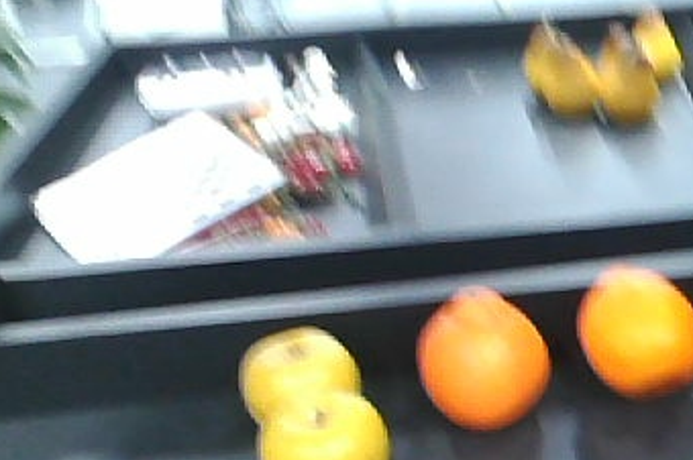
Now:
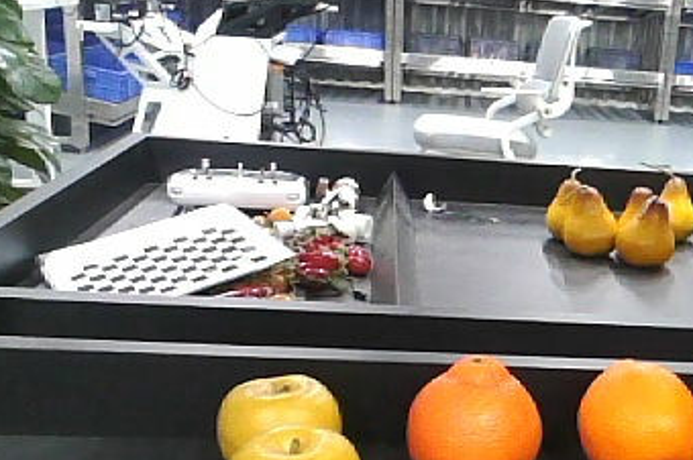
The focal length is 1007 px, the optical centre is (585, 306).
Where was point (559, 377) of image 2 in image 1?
[557, 296]
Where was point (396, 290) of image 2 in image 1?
[388, 202]
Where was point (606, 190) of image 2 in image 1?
[580, 35]
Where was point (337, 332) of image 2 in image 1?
[337, 271]
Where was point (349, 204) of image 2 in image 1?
[323, 86]
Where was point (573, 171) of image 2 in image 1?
[544, 17]
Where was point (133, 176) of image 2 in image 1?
[102, 87]
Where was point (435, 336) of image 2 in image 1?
[432, 259]
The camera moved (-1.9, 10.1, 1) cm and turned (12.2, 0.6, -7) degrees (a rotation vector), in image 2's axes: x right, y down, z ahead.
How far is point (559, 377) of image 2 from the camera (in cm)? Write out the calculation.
Same point in image 1: (557, 296)
Lens distortion: small
With the camera's turn undone = (557, 296) rotated by (-12.2, -0.6, 7) degrees = (534, 509)
Parallax in y = 509 - 377 = 132 px
Pixels from centre = 509 - 306 = 203 px
Depth = (focal length · move down - pixels from centre · move ahead) / parallax = (1007 · 10.1 - 203 · 1) / 132 = (10170.7 - 203) / 132 = 9967.7 / 132 = 75.5 cm
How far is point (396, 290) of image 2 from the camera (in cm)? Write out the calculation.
Same point in image 1: (388, 202)
Lens distortion: small
With the camera's turn undone = (388, 202) rotated by (-12.2, -0.6, 7) degrees = (378, 393)
Parallax in y = 393 - 290 = 103 px
Pixels from centre = 393 - 306 = 87 px
Depth = (focal length · move down - pixels from centre · move ahead) / parallax = (1007 · 10.1 - 87 · 1) / 103 = (10170.7 - 87) / 103 = 10083.7 / 103 = 97.9 cm
